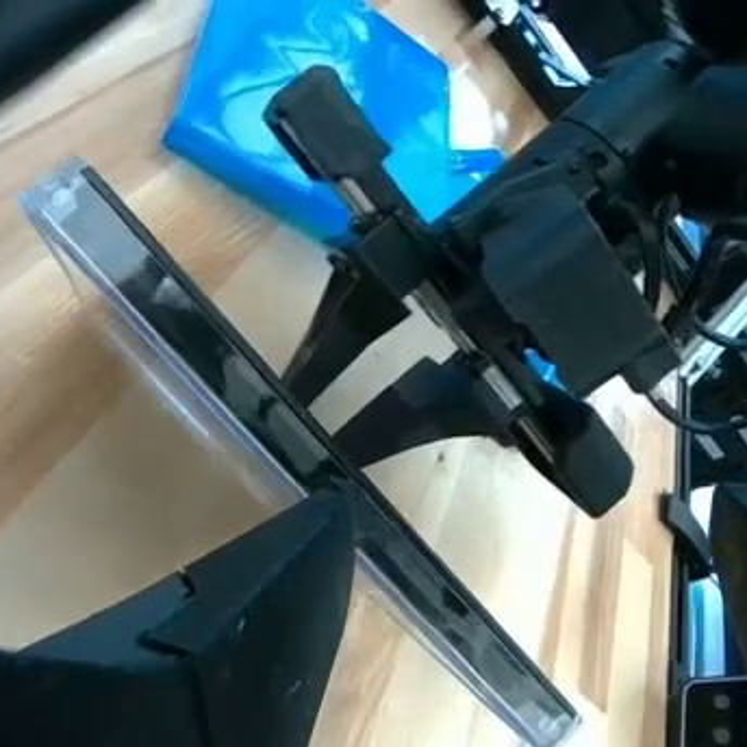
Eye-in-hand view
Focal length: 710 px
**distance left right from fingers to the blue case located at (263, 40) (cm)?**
10.8 centimeters to the left, roughly.

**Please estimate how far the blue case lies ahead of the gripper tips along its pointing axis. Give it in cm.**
26.1 centimeters or so.

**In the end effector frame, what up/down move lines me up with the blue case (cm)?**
Offset is 10.1 centimeters up.

